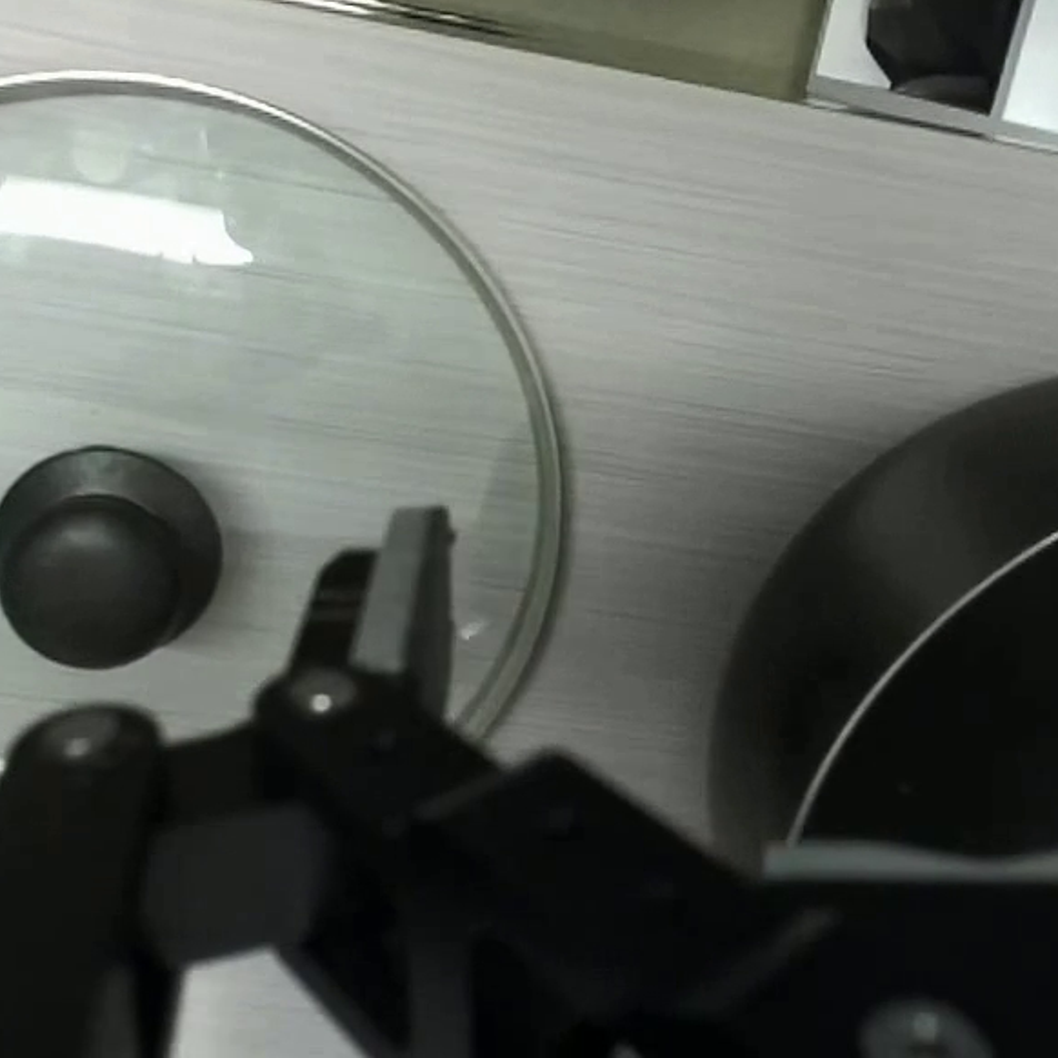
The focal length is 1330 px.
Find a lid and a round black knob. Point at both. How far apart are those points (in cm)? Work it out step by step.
Lid: pixel (99, 342), depth ≈ 36.8 cm
Round black knob: pixel (108, 551), depth ≈ 32.7 cm
Difference across the image ≈ 5.6 cm
Depth difference = 36.8 − 32.7 = 4.1 cm
Total distance = √(difference across the image² + depth difference²) = √(5.6² + 4.1²) = 6.9 cm
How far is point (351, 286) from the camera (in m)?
0.368
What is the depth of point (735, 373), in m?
0.384
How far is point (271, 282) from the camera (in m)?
0.366
